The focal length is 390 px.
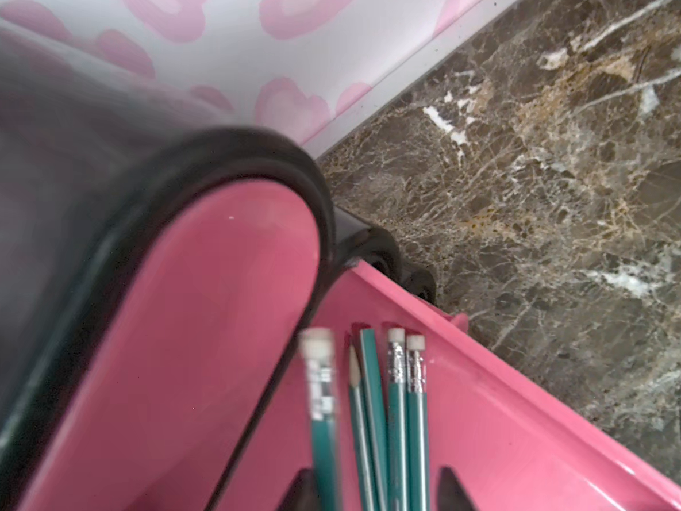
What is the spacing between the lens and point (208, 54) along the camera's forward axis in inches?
9.74

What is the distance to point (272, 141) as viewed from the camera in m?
0.09

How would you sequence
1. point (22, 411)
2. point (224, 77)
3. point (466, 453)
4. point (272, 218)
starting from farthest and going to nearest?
point (224, 77), point (466, 453), point (272, 218), point (22, 411)

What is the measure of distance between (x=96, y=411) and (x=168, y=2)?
0.707 feet

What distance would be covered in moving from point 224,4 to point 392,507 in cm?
24.9

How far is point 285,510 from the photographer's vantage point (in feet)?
0.25

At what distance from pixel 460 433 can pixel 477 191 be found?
0.14 metres

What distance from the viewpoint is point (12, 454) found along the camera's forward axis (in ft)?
0.22

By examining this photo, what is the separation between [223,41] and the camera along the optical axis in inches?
9.60

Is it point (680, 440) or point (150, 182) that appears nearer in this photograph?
point (150, 182)

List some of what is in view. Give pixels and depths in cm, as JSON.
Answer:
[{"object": "open pink drawer", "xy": [550, 461], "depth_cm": 11.9}]

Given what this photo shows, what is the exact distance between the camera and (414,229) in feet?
0.80

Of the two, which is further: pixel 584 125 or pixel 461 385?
pixel 584 125

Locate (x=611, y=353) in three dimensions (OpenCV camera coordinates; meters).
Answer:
(0.133, 0.045, 0.177)

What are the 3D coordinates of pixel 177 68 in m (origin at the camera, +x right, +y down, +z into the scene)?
(-0.096, -0.105, 0.247)

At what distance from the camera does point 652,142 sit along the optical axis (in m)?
0.19

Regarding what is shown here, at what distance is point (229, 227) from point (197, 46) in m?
0.20

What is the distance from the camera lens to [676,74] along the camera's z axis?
0.632 ft
